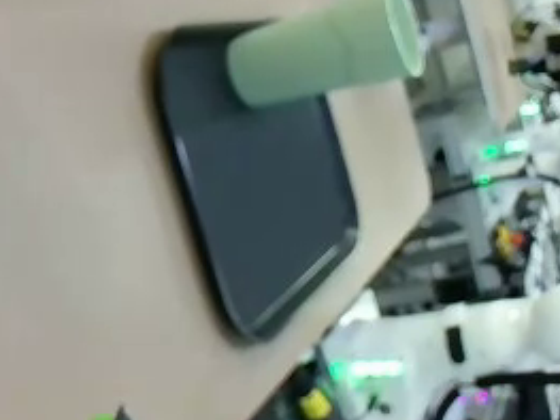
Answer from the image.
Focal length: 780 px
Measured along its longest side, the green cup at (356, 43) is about 0.17 metres.
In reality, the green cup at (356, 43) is 0.07 metres wide.
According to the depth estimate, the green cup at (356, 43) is 0.64 metres from the camera.
